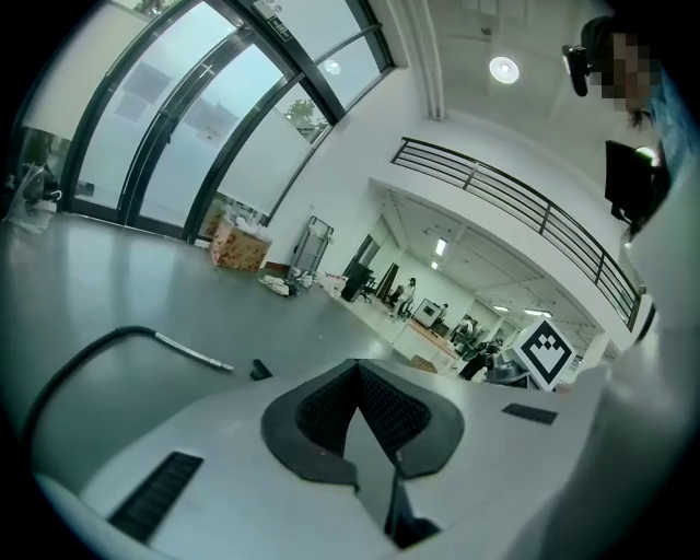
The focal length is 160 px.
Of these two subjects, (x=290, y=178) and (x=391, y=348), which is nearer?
(x=290, y=178)

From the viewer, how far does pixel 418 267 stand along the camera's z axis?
22.051ft

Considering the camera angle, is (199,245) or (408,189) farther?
(408,189)

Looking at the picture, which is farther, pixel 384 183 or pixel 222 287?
pixel 384 183

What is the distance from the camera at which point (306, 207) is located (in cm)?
249.5

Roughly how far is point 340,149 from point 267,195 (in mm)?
1422

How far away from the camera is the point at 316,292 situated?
9.836ft

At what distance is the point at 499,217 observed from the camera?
2.187m

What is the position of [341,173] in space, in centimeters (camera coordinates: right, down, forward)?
(-16.7, -185.1, 260.4)

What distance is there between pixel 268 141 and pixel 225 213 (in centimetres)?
106.2

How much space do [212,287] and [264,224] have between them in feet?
4.333

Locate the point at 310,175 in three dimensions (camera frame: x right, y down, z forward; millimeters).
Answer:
(-630, -1578, 2242)

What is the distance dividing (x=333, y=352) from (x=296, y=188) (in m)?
2.281

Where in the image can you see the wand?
[193,353]

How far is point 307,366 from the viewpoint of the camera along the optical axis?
1168mm

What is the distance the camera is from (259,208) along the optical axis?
206.9 cm

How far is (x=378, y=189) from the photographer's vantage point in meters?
3.647

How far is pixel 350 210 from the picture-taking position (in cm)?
330.4
